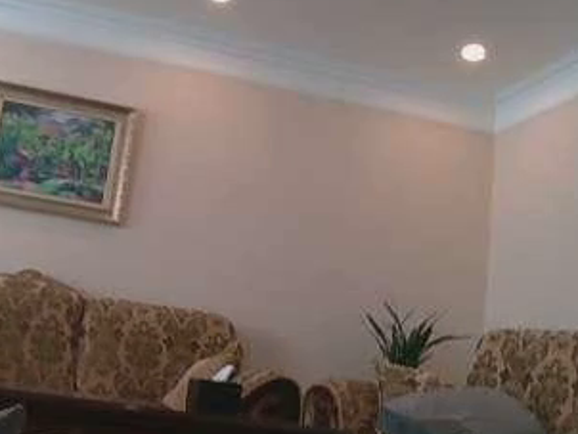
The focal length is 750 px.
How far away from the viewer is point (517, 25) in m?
4.001

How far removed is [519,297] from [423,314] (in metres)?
0.510

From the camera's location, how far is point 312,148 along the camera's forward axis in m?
4.357

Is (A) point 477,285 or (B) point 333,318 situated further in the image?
(A) point 477,285

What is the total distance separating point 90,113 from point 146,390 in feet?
5.041

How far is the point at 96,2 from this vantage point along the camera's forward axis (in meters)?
3.958

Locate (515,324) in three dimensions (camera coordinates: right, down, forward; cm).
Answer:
(119.6, 58.2, 422.5)

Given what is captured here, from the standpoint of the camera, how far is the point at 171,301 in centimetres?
388.0

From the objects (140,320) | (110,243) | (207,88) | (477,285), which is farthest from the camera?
(477,285)

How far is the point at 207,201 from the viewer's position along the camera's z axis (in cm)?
406.0

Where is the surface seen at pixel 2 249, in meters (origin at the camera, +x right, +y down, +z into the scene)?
(-1.436, 0.163, 3.604)

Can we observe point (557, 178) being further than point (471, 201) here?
No

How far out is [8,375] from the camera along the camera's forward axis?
2.995m

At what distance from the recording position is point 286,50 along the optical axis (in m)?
4.343

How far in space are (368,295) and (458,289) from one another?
575 millimetres

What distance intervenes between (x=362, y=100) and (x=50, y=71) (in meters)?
1.807

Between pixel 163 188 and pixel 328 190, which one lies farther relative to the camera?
pixel 328 190

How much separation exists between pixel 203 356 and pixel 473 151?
7.222 ft

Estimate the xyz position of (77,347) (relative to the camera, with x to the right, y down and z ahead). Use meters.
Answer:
(-0.982, 0.609, 3.369)

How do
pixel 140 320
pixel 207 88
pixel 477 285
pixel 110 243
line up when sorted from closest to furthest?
pixel 140 320
pixel 110 243
pixel 207 88
pixel 477 285

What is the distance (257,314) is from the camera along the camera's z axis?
4.044 meters

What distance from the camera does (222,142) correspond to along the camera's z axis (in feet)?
13.643

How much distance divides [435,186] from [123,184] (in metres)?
1.862
